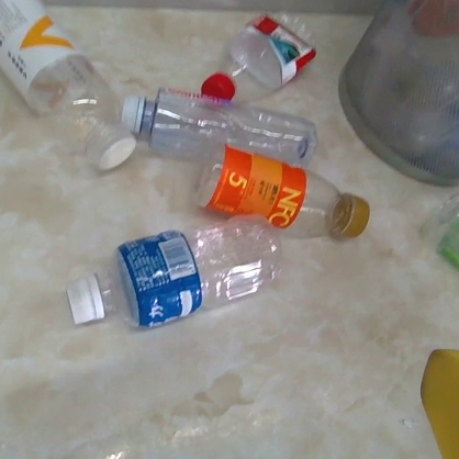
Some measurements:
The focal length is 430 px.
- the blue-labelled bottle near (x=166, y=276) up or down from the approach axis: down
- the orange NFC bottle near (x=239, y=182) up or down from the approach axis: down
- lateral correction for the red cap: right 0.9 cm
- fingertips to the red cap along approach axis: 36.1 cm
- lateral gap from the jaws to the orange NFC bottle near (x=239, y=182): right 2.6 cm
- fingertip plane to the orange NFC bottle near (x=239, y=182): 25.6 cm
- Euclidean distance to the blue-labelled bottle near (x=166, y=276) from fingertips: 20.1 cm
